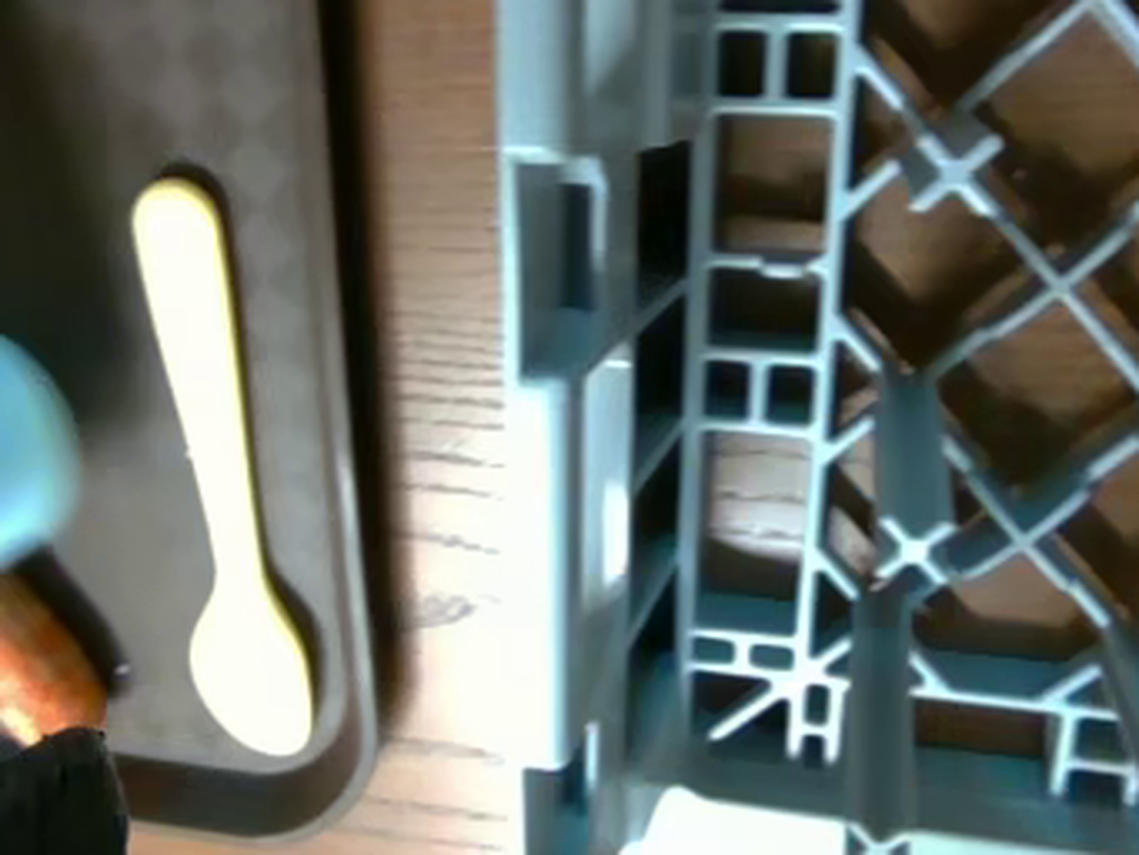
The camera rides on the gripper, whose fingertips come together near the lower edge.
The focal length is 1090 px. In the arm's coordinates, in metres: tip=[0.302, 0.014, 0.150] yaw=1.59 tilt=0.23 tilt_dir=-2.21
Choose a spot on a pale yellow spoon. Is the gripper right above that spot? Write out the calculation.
Pale yellow spoon: at (192, 399)
Where the gripper would land: (761, 397)
Offset right in the image ~ -0.141 m
Offset up in the image ~ -0.010 m
Image right, in the arm's axes = (cos(yaw), sin(yaw)) = (cos(1.59), sin(1.59)) = (-0.019, 1.000)
Image up, in the arm's axes = (-sin(yaw), cos(yaw)) = (-1.000, -0.019)
Move = offset right * image right + offset up * image up = -0.141 * (-0.019, 1.000) + (-0.010) * (-1.000, -0.019) = (0.013, -0.141) m
New position = tip + move = (0.302, 0.014) + (0.013, -0.141) = (0.315, -0.127) m
Distance to move = sqrt(0.013**2 + (-0.141)**2) = 0.142 m
Lined up (within 0.02 m)? 0.142 >= 0.02, so no
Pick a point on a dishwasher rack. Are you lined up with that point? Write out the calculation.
Dishwasher rack: at (612, 495)
Where the gripper would land: (761, 397)
Offset right in the image ~ -0.020 m
Offset up in the image ~ -0.003 m
Image right, in the arm's axes = (cos(yaw), sin(yaw)) = (cos(1.59), sin(1.59)) = (-0.019, 1.000)
Image up, in the arm's axes = (-sin(yaw), cos(yaw)) = (-1.000, -0.019)
Move = offset right * image right + offset up * image up = -0.020 * (-0.019, 1.000) + (-0.003) * (-1.000, -0.019) = (0.003, -0.020) m
New position = tip + move = (0.302, 0.014) + (0.003, -0.020) = (0.305, -0.006) m
Distance to move = sqrt(0.003**2 + (-0.020)**2) = 0.02022 m
Lined up (within 0.02 m)? 0.02022 >= 0.02, so no
